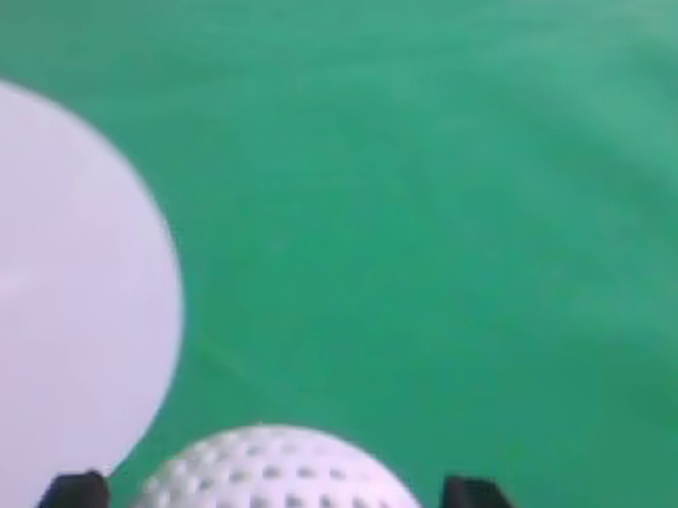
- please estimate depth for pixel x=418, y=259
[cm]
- 26.9 centimeters
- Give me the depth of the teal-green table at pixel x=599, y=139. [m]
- 0.273 meters
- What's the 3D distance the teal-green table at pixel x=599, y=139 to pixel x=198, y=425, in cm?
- 12.7 centimeters
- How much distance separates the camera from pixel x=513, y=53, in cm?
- 27.2 centimeters
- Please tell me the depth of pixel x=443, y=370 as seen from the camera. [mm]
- 269 millimeters
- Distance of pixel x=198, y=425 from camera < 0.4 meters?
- Yes
